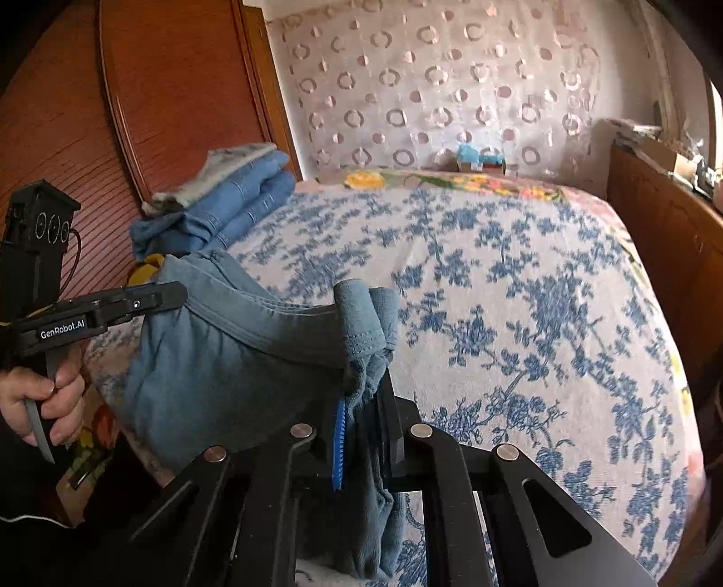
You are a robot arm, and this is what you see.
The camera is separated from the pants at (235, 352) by 6.5 inches.
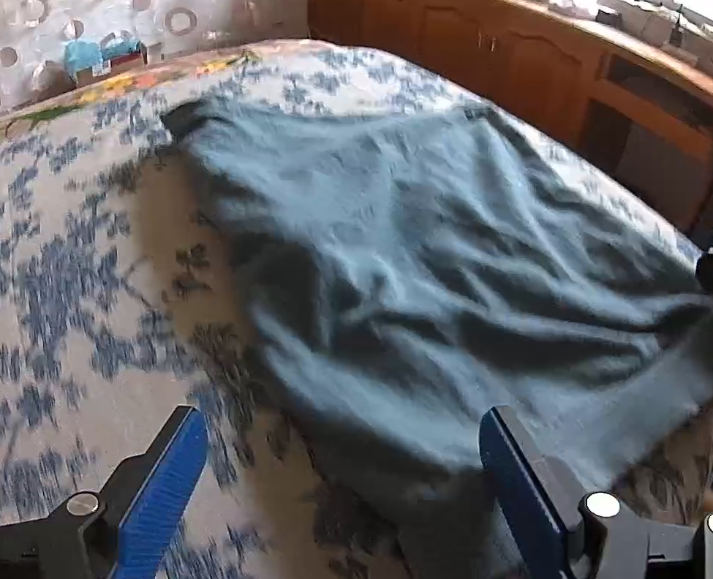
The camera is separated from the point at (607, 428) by 5.3 inches.
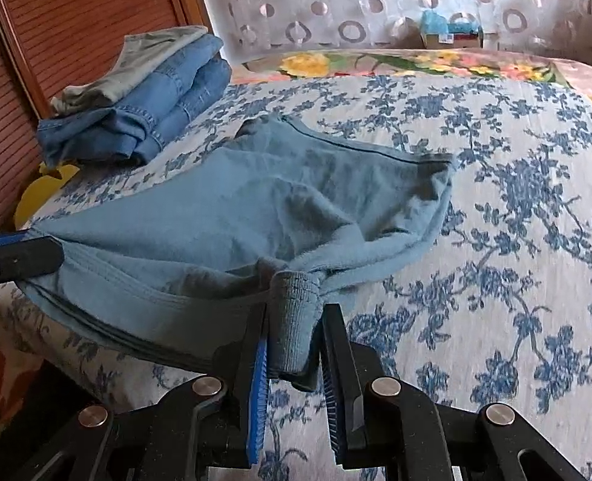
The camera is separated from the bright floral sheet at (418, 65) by 46.9 inches.
